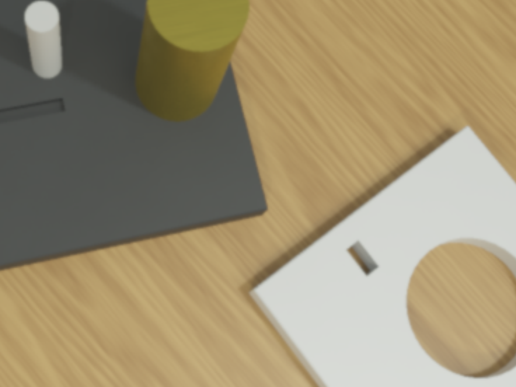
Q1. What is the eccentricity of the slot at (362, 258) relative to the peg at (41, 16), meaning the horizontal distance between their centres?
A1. 0.13 meters

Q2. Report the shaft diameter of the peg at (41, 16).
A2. 0.01 meters

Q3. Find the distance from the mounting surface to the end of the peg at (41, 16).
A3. 0.04 meters

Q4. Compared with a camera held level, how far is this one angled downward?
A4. 74°

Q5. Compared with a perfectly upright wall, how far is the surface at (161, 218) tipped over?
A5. 90°

